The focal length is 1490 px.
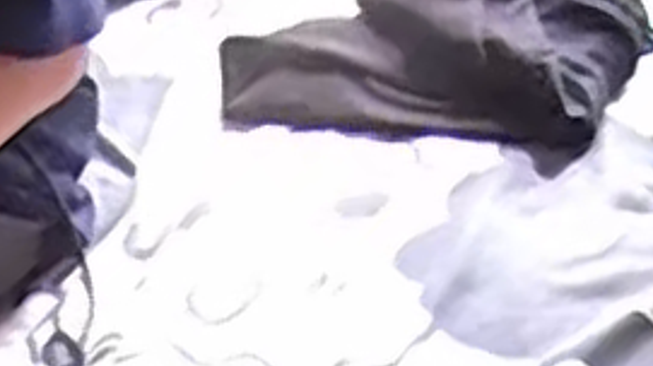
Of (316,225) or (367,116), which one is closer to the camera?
(316,225)

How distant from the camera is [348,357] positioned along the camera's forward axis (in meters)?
0.898

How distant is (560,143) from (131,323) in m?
0.376

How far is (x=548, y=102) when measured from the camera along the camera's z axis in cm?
112.6

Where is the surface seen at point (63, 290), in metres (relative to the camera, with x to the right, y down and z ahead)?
(-0.163, 0.067, 0.939)

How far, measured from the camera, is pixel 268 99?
3.841ft

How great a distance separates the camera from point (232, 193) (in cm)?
105.9

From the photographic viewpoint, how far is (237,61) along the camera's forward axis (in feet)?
3.941

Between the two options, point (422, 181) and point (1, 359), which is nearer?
point (1, 359)

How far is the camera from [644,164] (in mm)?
1105

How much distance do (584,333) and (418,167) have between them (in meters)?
0.225

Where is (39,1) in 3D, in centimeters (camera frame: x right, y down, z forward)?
(-13.8, -8.7, 73.3)

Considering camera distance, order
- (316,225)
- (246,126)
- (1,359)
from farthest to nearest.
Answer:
(246,126)
(316,225)
(1,359)

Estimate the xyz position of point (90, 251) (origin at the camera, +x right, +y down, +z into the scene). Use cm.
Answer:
(-15.1, 4.4, 97.1)

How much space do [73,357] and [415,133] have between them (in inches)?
14.20

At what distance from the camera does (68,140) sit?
3.091 ft

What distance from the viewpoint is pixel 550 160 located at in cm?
110.2

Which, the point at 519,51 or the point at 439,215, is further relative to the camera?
the point at 519,51

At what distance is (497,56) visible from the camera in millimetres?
1161

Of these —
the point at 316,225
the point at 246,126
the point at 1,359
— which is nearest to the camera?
the point at 1,359

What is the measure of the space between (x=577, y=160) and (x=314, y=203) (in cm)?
20.7

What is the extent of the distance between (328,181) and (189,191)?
0.331 ft

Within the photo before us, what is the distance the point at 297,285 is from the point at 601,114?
314 mm
